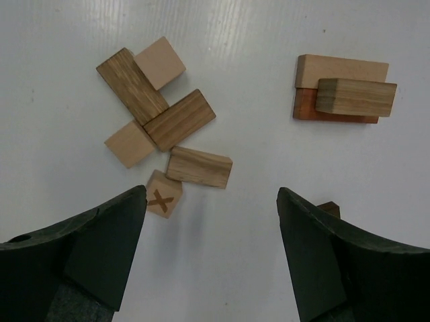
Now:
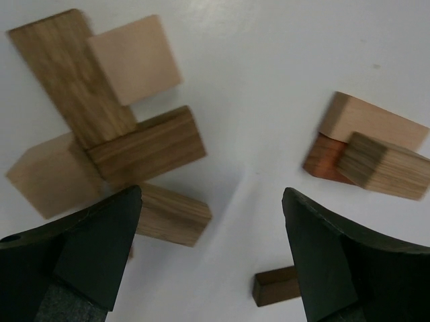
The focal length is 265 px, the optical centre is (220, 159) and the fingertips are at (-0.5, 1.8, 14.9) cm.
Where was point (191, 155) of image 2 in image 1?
[206, 118]
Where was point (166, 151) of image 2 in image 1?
[189, 117]
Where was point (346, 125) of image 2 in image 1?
[311, 76]
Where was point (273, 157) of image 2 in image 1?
[267, 113]
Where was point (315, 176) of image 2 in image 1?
[302, 119]
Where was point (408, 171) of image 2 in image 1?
[365, 93]
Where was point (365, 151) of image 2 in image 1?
[327, 88]
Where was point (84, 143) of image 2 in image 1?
[141, 122]
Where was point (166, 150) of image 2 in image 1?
[189, 117]
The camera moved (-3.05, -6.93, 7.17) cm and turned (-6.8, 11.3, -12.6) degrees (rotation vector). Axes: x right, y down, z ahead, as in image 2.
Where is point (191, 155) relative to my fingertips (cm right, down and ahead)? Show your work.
In image 1: (206, 118)
Lens distortion: small
With the camera's turn undone = (206, 118) rotated by (6.8, -11.3, 12.6) degrees = (165, 75)
Parallax in y = 75 - 155 = -80 px
Pixels from centre = 75 - 159 = -84 px
Depth = (focal length * move down - pixels from centre * move ahead) / parallax = (265 * (-6.93) - (-84) * 7.17) / (-80) = (-1836.45 - (-602.28)) / (-80) = -1234.17 / (-80) = 15.4 cm
Right of the camera = (x - centre x) * depth / focal length = (191 - 220) * 15.4 / 265 = -1.7 cm
Down from the camera = (y - centre y) * depth / focal length = (155 - 159) * 15.4 / 265 = -0.2 cm
From the fingertips = (right, down, depth) - fingertips = (-1.7, -0.2, 15.4) - (-0.5, 1.8, 14.9) = (-1.2, -2.0, 0.5) cm
If I closed now, would that point be between the fingertips? no
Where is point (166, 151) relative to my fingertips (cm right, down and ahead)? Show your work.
In image 1: (189, 117)
Lens distortion: small
With the camera's turn undone = (189, 117) rotated by (6.8, -11.3, 12.6) degrees = (147, 69)
Parallax in y = 69 - 151 = -82 px
Pixels from centre = 69 - 159 = -90 px
Depth = (focal length * move down - pixels from centre * move ahead) / parallax = (265 * (-6.93) - (-90) * 7.17) / (-82) = (-1836.45 - (-645.3)) / (-82) = -1191.15 / (-82) = 14.5 cm
Right of the camera = (x - centre x) * depth / focal length = (166 - 220) * 14.5 / 265 = -3.0 cm
Down from the camera = (y - centre y) * depth / focal length = (151 - 159) * 14.5 / 265 = -0.4 cm
From the fingertips = (right, down, depth) - fingertips = (-3.0, -0.4, 14.5) - (-0.5, 1.8, 14.9) = (-2.5, -2.2, -0.4) cm
If I closed now, would that point be between the fingertips? no
